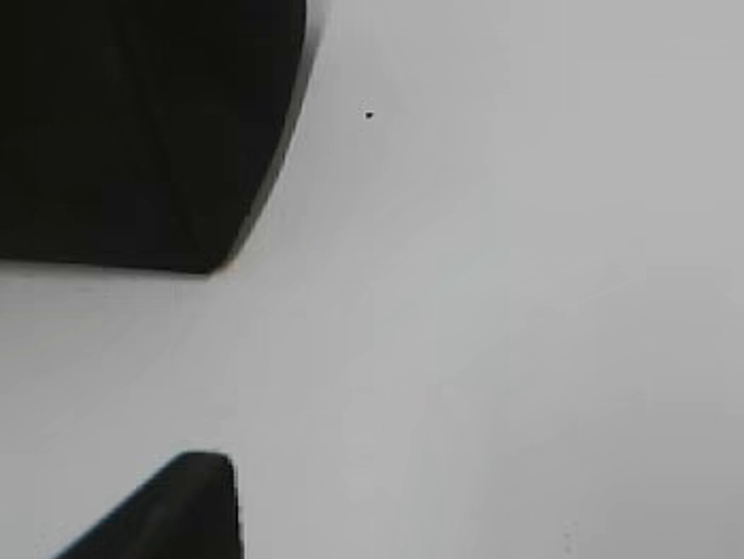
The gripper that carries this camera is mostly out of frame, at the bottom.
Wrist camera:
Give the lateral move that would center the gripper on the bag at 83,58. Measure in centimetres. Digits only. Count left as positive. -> 13
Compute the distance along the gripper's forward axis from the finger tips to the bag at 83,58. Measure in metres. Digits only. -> 0.26
